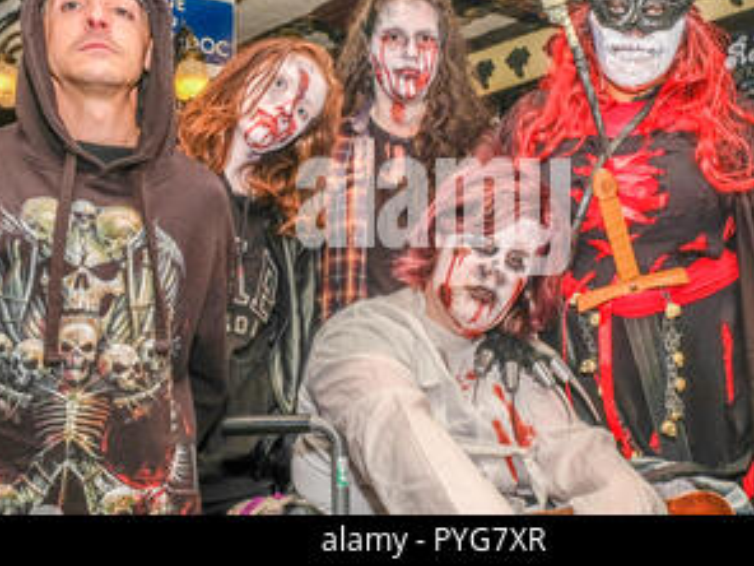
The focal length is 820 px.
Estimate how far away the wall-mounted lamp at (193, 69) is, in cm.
252.4
